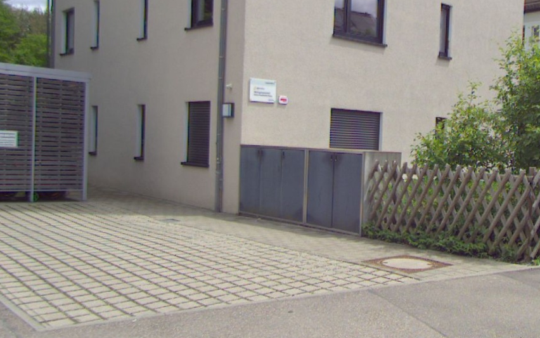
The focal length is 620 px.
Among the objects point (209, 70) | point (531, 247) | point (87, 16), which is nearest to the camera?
point (531, 247)

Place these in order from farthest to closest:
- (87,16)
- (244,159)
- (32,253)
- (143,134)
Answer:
(87,16) → (143,134) → (244,159) → (32,253)

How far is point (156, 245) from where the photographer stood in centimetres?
833

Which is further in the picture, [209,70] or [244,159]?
[209,70]

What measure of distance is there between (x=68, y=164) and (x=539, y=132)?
944 cm

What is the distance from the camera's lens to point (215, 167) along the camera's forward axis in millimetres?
12578

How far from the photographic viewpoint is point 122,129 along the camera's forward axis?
16453 millimetres

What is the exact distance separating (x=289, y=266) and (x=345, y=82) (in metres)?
7.32

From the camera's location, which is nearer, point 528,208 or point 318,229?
point 528,208

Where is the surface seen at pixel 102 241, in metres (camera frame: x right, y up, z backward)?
(-2.09, -0.89, -8.41)

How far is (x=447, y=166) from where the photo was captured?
8.74 m

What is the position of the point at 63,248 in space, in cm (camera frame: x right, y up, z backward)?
(-242, -91, -797)

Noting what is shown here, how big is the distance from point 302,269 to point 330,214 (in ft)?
10.4

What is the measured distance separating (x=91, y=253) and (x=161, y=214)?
3943 millimetres

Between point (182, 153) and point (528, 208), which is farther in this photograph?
point (182, 153)

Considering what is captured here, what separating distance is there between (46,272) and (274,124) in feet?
21.3

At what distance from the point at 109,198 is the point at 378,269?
26.9 feet

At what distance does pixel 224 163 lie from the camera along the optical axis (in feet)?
41.2

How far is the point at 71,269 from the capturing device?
6965 millimetres

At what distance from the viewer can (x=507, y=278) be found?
6.32 meters

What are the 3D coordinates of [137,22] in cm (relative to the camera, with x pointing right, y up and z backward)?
(-312, 340, -1579)

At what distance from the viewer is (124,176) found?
53.5ft

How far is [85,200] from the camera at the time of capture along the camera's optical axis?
1315 centimetres
